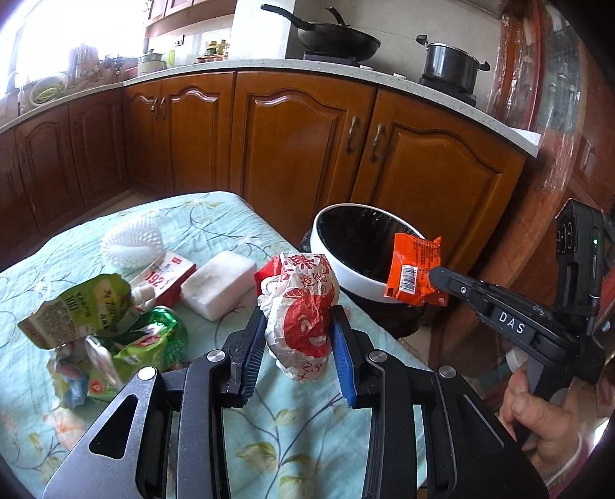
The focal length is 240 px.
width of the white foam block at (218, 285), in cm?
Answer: 5.2 cm or so.
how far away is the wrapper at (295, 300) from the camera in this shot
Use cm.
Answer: 11.0 cm from the camera.
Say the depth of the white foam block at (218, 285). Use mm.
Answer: The depth is 220 mm.
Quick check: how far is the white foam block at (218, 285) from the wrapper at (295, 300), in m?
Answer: My estimate is 0.133 m.
